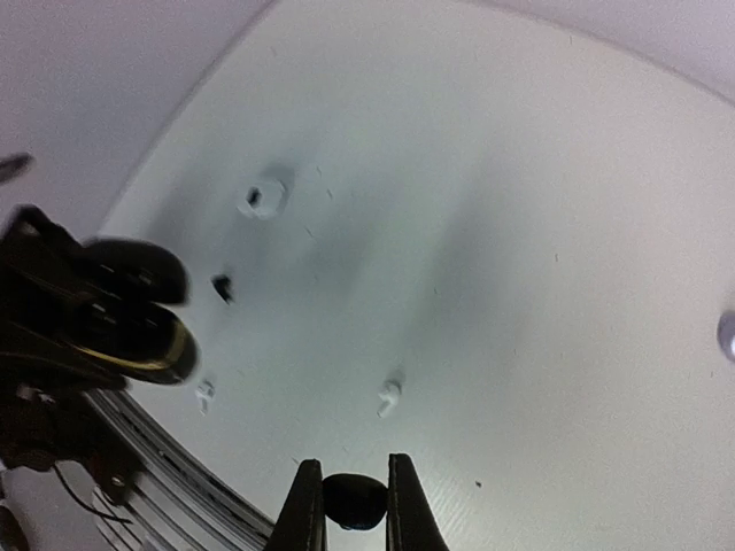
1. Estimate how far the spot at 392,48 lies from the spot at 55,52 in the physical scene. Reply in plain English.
The distance is about 414mm.
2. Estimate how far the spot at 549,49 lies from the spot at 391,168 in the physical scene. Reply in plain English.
The distance is about 243mm.
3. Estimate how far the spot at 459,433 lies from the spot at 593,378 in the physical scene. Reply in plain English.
The distance is about 124mm.
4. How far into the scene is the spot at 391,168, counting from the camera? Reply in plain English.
The depth is 365mm.
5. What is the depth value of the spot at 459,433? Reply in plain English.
Around 300mm.
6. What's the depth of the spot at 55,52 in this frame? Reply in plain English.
About 326mm.
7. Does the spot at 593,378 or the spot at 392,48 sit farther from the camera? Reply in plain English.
I'd go with the spot at 392,48.
